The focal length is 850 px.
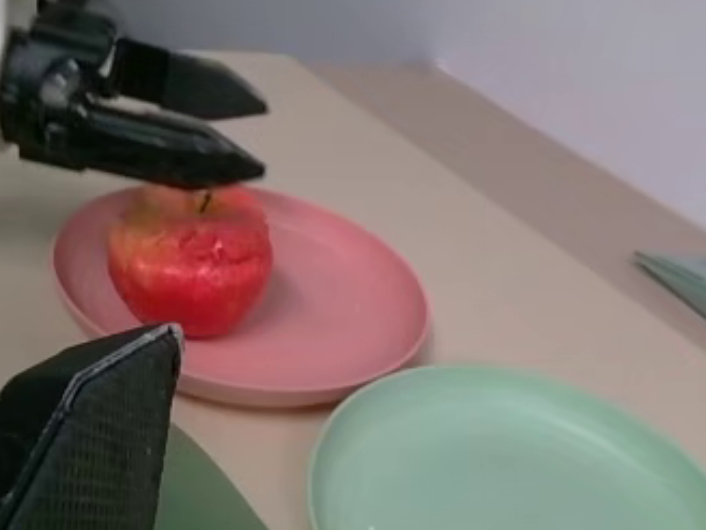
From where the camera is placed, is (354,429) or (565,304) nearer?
(354,429)

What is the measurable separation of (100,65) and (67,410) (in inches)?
12.88

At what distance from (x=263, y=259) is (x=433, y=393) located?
4.24 inches

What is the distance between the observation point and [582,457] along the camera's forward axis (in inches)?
16.12

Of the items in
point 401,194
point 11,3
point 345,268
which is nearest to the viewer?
point 11,3

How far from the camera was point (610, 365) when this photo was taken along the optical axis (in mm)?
504

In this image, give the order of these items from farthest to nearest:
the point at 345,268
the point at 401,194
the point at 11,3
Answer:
1. the point at 401,194
2. the point at 345,268
3. the point at 11,3

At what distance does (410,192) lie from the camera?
0.657 meters

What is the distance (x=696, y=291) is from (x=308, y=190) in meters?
0.292

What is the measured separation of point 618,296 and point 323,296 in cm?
23.0

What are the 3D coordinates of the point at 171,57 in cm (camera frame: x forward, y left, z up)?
(41.8, 8.7, 10.0)

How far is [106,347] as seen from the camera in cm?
8.8

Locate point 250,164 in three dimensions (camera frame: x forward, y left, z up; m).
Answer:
(0.376, 0.044, 0.044)

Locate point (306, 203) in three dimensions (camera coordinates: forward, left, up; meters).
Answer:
(0.542, 0.029, 0.039)

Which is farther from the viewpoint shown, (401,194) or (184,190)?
(401,194)

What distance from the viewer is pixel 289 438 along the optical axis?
1.246ft

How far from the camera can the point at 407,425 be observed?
0.399 meters

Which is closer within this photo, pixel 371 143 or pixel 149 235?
pixel 149 235

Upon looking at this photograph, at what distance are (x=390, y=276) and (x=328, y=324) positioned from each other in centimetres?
6.3

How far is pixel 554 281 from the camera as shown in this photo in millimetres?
586

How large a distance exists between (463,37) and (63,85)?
0.621 m

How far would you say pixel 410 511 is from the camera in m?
0.353

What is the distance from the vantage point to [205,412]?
38.0 centimetres
